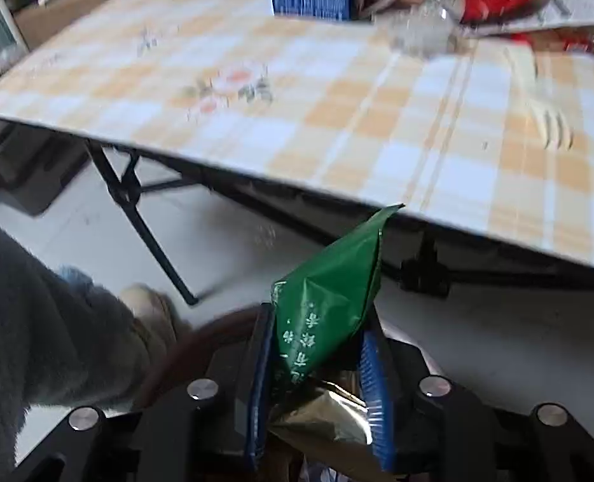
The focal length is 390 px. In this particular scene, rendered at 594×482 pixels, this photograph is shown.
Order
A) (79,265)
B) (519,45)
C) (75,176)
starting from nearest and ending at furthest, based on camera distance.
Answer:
(519,45)
(79,265)
(75,176)

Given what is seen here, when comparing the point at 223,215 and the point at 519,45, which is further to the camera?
the point at 223,215

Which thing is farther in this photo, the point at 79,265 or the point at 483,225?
the point at 79,265

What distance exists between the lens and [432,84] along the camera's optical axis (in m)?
0.21

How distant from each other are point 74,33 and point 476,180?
58.2cm

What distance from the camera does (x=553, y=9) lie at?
0.22 m

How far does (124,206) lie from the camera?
502 millimetres

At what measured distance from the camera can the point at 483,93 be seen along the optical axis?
0.20 meters

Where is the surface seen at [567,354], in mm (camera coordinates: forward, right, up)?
(532, 457, -203)

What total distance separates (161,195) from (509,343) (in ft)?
2.73

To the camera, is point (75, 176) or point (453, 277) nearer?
point (453, 277)

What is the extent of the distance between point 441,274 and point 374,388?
0.901 feet

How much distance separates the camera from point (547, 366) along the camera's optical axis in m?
0.53

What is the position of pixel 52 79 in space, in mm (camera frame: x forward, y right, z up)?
(349, -277, 176)

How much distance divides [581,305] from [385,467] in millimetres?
722

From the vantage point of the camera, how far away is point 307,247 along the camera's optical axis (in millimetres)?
770

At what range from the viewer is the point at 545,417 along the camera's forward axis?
6.2 centimetres

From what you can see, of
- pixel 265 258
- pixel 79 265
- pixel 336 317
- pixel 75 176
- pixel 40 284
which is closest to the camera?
pixel 336 317

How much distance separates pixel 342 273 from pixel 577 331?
2.221ft

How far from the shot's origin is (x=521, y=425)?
68 mm

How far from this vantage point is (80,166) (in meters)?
1.10

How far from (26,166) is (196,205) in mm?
555

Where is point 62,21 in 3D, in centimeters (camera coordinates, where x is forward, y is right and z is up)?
(105.4, -85.8, 76.5)
